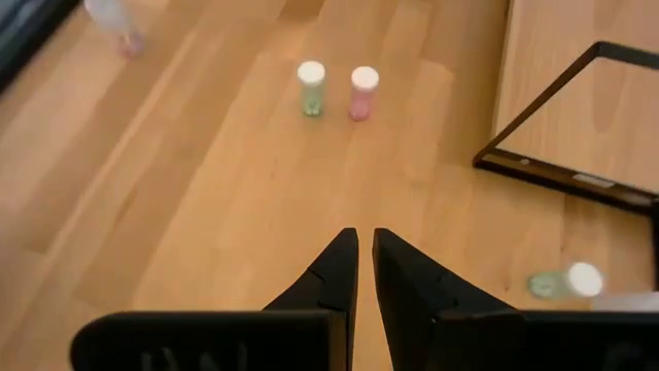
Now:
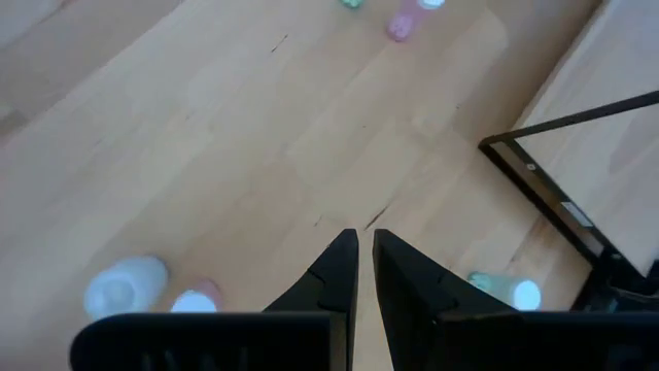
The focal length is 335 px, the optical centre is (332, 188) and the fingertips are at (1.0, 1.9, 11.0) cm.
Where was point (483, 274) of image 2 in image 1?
[542, 275]
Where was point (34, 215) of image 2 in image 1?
out of view
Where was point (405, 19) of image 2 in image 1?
[360, 102]
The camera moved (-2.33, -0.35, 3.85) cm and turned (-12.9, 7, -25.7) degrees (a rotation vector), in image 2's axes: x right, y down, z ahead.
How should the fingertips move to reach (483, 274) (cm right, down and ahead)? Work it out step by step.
In image 1: (542, 275)
Lens distortion: small
Corrected for the turn = (542, 275) rotated by (12.9, -7, 25.7) degrees = (445, 262)
Shift in x = 445 - 483 = -38 px
Pixels from centre = 445 - 332 = 113 px
Depth = (focal length · move right - pixels from centre · move ahead) / shift = (335 · (-2.33) - 113 · 3.85) / (-38) = (-780.55 - 435.05) / (-38) = -1215.6 / (-38) = 32.0 cm
Right of the camera = (x - centre x) · depth / focal length = (483 - 332) · 32.0 / 335 = 14.4 cm
Down from the camera = (y - centre y) · depth / focal length = (274 - 188) · 32.0 / 335 = 8.2 cm
Offset = (right, down, depth) - fingertips = (14.4, 8.2, 32.0) - (1.0, 1.9, 11.0) = (13.4, 6.3, 21.0) cm
Is that point where the fingertips would close? no
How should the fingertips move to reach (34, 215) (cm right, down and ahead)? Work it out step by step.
In image 1: out of view, so can't triangulate
Depth by eye ≈ 23.0 cm
Right of the camera ≈ -20.8 cm
Down from the camera ≈ 1.9 cm
Offset = (right, down, depth) - fingertips = (-20.8, 1.9, 23.0) - (1.0, 1.9, 11.0) = (-21.8, 0.0, 12.0) cm
Is that point where the fingertips would close? no
